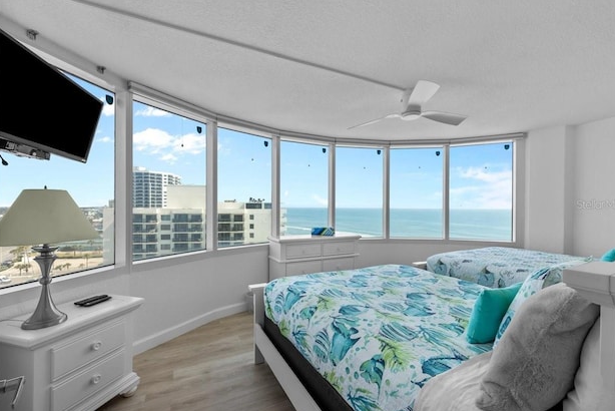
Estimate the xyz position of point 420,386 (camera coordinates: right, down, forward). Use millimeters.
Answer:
(403, 646, 1070)

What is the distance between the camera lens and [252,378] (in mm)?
2254

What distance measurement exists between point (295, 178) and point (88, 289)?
2.93m

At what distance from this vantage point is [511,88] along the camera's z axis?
2.68 metres

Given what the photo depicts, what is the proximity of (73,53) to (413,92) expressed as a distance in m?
2.52

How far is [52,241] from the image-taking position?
61.2 inches

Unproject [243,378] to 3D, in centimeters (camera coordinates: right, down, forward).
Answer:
(-48, 130, 225)

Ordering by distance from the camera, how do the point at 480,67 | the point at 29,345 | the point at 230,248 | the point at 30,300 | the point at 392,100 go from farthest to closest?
the point at 230,248 > the point at 392,100 > the point at 480,67 > the point at 30,300 > the point at 29,345

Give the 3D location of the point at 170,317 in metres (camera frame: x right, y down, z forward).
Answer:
(-1.35, 1.10, 2.95)

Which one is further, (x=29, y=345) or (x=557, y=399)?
(x=29, y=345)

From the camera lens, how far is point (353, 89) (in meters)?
2.73

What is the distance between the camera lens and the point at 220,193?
12.1 ft

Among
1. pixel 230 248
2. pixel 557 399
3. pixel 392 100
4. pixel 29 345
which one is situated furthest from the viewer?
pixel 230 248

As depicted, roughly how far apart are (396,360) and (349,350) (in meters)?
0.24

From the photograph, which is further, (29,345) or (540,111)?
(540,111)

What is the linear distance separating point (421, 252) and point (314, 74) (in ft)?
11.5

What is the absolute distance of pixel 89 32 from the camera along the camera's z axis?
6.11ft

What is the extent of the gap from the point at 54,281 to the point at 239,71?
6.58 feet

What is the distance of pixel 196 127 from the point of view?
340cm

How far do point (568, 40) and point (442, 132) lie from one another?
7.99ft

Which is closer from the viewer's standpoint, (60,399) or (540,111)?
(60,399)

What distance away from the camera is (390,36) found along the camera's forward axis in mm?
1867

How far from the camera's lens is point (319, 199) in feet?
15.8
